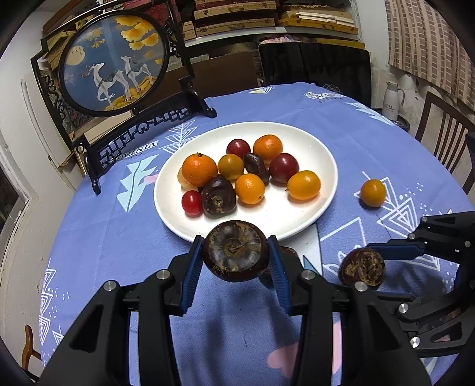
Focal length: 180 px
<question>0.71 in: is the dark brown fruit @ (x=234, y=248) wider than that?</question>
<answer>Yes.</answer>
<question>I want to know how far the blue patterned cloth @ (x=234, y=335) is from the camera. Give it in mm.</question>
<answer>130 mm.</answer>
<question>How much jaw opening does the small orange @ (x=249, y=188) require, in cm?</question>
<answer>3.5 cm.</answer>
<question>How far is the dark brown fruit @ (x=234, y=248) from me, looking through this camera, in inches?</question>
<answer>4.1 in.</answer>
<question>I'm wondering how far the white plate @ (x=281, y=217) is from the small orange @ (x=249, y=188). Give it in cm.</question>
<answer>5.0 cm.</answer>
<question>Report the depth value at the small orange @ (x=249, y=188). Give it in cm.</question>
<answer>20.9 cm.</answer>
